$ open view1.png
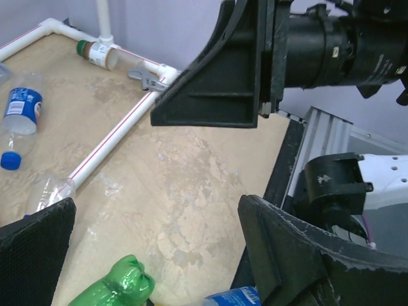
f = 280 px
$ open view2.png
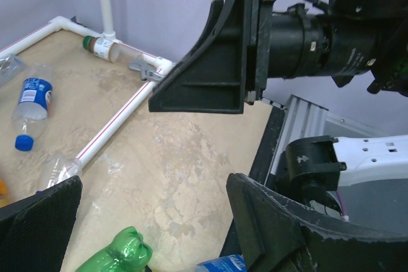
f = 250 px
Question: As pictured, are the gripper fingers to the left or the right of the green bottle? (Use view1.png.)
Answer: Right

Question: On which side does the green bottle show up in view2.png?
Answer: Left

